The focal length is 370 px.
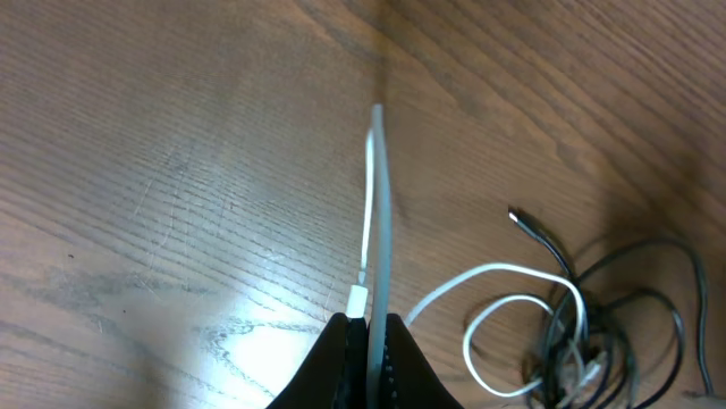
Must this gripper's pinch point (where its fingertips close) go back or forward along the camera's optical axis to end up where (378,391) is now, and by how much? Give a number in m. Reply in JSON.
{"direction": "back", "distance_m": 0.022}

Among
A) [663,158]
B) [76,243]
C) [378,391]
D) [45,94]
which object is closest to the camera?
[378,391]

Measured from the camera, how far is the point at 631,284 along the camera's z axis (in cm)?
29.7

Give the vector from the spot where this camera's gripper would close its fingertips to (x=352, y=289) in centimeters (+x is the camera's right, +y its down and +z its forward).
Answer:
(-0.9, 2.7, 17.0)

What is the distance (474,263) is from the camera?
273mm

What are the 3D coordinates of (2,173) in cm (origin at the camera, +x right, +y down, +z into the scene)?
(-21.4, -1.9, 21.5)

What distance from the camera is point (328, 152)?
0.237m

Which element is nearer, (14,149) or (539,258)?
(14,149)

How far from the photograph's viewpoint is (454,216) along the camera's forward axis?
261mm

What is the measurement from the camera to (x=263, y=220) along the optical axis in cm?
24.4

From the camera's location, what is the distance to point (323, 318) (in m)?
0.269

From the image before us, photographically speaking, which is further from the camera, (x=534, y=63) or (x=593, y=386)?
(x=593, y=386)

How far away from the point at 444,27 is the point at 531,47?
0.060 meters

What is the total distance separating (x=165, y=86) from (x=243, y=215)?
0.089 meters

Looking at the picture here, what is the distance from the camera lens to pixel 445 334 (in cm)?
28.6

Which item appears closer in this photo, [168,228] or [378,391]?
[378,391]

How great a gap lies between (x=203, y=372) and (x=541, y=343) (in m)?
0.265

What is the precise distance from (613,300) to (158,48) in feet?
1.224

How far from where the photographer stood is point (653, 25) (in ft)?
0.801

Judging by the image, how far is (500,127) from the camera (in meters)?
0.248

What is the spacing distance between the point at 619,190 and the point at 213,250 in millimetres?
295

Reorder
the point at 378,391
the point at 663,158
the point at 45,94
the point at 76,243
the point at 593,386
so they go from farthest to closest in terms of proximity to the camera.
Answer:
the point at 593,386 > the point at 663,158 > the point at 76,243 > the point at 45,94 > the point at 378,391

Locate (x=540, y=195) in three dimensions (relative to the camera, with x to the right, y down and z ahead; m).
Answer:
(0.126, -0.006, 0.265)

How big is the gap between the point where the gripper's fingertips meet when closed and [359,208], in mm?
158

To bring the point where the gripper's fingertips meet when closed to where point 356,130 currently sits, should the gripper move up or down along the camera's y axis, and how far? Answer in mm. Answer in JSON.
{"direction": "up", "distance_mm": 81}

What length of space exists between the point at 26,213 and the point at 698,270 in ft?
1.614

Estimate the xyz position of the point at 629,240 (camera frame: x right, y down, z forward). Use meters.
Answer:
(0.206, 0.028, 0.286)
